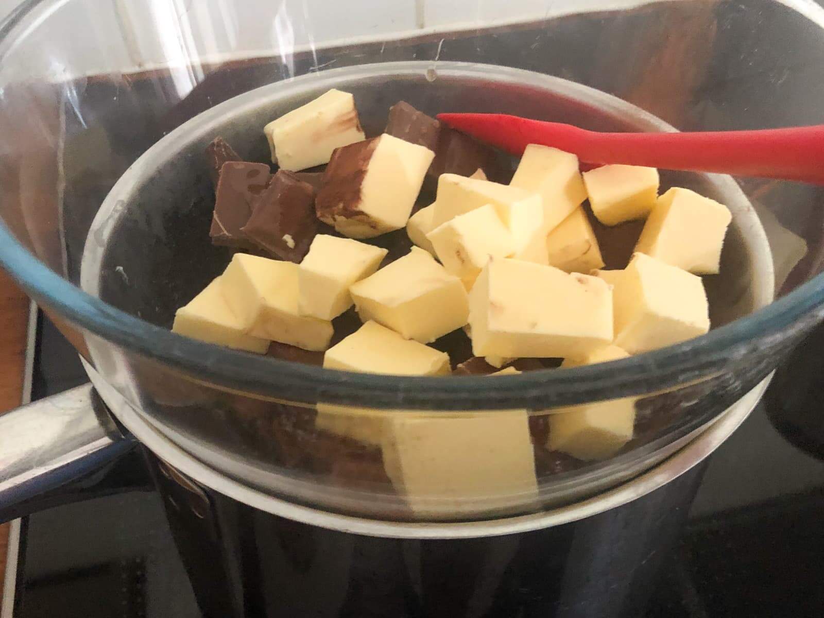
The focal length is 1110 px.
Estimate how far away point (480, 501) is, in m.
0.235
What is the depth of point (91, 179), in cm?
31.3
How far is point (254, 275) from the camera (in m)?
0.276
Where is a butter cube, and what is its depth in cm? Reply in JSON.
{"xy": [461, 462], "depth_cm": 22.0}
